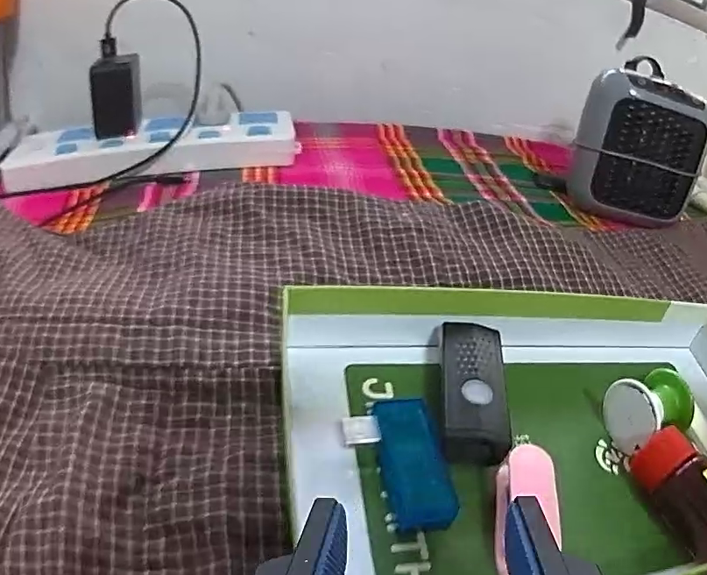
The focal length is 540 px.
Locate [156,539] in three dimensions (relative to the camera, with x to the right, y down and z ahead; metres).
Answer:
(-0.074, 0.087, 0.170)

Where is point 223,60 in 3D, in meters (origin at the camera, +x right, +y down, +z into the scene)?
(-0.145, -0.250, 0.542)

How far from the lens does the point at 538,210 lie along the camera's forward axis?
0.429 metres

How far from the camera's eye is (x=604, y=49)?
1.733ft

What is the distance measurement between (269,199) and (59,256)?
0.133m

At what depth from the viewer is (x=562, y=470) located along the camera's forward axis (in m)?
0.204

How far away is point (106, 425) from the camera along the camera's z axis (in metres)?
0.205

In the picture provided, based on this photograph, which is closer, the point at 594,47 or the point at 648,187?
the point at 648,187

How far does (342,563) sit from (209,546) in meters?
0.088

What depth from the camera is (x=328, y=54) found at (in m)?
0.544

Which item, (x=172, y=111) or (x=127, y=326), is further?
(x=172, y=111)

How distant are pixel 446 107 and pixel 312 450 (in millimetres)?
473

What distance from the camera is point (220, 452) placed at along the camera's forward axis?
0.203m

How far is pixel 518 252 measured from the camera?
1.047ft

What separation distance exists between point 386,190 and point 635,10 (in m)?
0.379

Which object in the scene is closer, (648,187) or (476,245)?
(476,245)

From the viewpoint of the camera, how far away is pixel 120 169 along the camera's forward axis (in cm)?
40.2

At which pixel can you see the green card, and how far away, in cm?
(415, 567), 16.5 cm
